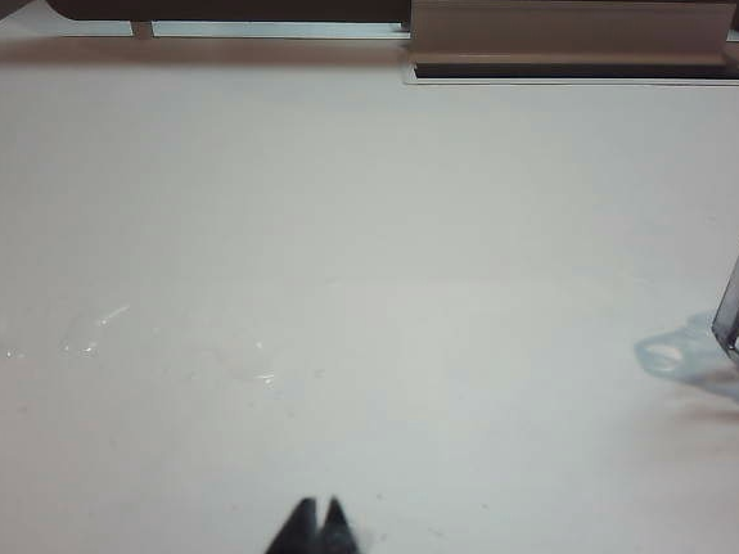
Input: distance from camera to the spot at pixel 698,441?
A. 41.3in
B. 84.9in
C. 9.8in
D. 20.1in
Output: C
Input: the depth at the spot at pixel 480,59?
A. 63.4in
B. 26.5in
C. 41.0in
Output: B
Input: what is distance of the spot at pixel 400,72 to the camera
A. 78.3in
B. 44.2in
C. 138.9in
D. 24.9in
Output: D
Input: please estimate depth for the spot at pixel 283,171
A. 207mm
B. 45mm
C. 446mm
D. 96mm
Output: C
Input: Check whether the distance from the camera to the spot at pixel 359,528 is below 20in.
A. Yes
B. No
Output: A
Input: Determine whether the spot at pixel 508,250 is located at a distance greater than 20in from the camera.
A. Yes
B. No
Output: B
